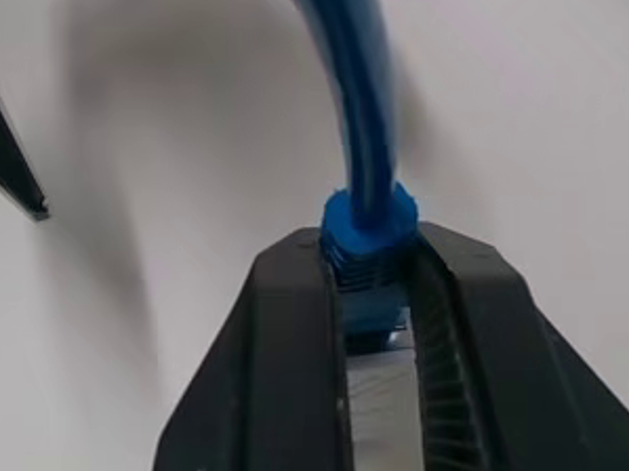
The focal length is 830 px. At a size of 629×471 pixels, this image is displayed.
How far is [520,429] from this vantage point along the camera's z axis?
2.55 inches

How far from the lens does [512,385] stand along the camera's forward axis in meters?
0.068

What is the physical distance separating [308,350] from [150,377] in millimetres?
117

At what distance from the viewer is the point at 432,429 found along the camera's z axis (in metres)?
0.079

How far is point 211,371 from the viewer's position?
2.85 inches

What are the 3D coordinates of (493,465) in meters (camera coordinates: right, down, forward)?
(0.013, 0.017, 0.063)

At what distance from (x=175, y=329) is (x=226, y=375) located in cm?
12.0

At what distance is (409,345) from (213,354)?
0.038 m

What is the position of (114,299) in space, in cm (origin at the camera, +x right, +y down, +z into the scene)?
(-4.7, 1.5, 19.4)

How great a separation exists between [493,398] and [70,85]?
0.656ft

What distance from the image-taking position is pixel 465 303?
0.075 metres

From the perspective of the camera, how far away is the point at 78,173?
21.8 centimetres

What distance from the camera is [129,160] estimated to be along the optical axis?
218 mm

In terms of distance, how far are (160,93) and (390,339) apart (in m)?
0.148

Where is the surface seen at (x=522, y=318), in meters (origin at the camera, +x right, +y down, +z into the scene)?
(0.018, 0.007, 0.075)

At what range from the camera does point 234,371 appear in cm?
7.0

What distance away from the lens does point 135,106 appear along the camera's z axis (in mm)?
230
